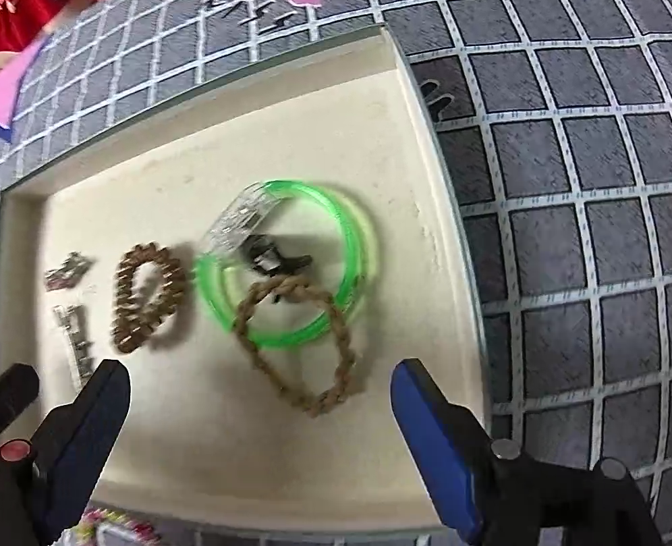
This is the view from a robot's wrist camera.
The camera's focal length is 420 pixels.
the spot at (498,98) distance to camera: 18.3 centimeters.
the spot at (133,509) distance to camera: 16.3 centimeters.
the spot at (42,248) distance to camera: 24.9 centimeters.
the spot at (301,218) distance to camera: 19.7 centimeters.
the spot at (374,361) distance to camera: 17.8 centimeters.
